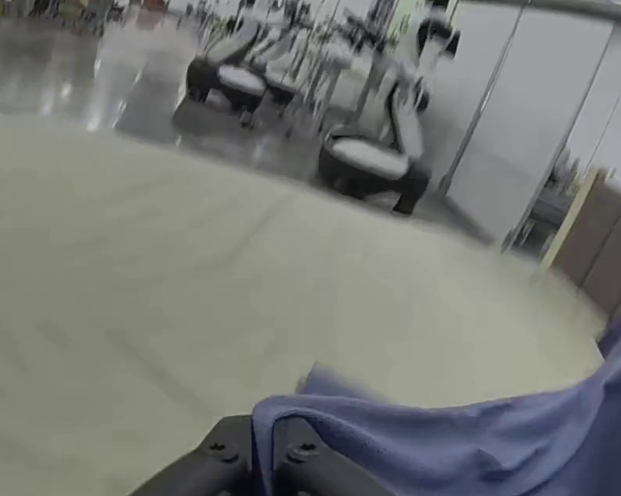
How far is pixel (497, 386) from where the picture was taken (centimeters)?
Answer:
Maybe 61.6 centimeters.
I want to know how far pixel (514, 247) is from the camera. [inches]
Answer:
120.7 inches.
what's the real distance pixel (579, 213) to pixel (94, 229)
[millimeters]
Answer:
1451 millimeters or so.
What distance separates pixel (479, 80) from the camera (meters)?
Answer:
It's about 3.586 meters away.
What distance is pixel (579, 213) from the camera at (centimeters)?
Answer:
That's 135.1 centimeters.
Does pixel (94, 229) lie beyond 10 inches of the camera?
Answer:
Yes.
